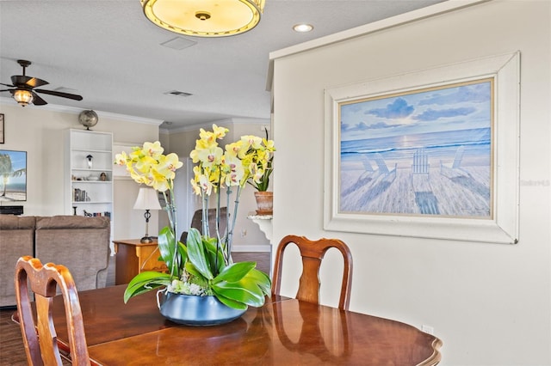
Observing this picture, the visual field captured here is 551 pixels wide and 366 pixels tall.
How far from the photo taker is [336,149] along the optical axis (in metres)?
3.35

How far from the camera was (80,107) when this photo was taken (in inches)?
280

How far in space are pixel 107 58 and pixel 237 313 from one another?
3640 mm

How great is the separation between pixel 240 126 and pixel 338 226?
5238 mm

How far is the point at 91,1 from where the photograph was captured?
301cm

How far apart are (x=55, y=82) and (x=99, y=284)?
2.62 m

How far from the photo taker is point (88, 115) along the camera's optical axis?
23.5 feet

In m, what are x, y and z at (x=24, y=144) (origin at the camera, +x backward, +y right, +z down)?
(-6.73, -3.80, -0.58)

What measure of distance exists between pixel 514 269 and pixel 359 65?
171 centimetres

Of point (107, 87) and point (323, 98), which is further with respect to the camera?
point (107, 87)

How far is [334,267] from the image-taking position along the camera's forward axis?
339cm

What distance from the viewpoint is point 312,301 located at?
195 cm

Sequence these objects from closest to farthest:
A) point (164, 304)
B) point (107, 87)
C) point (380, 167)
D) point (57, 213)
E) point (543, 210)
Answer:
1. point (164, 304)
2. point (543, 210)
3. point (380, 167)
4. point (107, 87)
5. point (57, 213)

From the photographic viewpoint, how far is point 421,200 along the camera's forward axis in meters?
2.92

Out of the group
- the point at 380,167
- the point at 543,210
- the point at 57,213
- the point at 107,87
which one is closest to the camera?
the point at 543,210

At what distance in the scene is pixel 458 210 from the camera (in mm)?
2768

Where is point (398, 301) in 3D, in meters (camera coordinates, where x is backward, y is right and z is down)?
(-3.03, 0.84, 0.81)

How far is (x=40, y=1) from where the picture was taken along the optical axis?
3.04 m

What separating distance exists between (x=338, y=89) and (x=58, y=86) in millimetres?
4010

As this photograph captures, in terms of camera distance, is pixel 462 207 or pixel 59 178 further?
pixel 59 178

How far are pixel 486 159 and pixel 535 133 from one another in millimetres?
286

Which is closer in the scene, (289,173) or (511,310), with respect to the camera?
(511,310)

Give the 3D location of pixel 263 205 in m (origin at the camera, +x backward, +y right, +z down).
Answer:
(-3.93, -0.11, 0.20)
